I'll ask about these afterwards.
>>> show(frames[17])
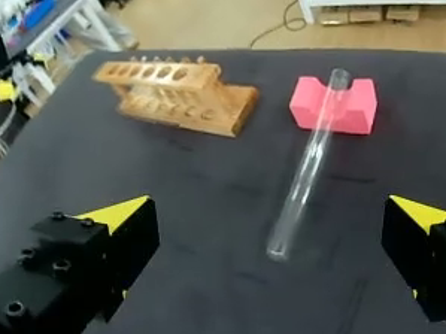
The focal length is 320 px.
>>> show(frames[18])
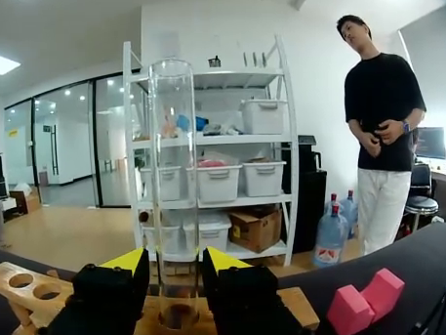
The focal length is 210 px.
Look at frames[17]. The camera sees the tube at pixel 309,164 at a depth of 30.7 cm.
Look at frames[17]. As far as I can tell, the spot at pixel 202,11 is 236.3 cm from the camera.
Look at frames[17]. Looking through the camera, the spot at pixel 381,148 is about 27.7 cm away.
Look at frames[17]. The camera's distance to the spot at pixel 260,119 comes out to 37.0 cm.
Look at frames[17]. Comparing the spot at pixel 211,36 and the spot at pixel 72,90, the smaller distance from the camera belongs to the spot at pixel 72,90.
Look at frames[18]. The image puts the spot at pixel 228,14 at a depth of 170.3 cm.
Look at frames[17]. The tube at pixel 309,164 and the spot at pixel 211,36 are 198.7 cm apart.
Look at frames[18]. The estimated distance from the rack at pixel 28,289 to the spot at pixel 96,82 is 382.4 cm.
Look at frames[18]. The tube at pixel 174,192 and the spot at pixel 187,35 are 210.0 cm apart.
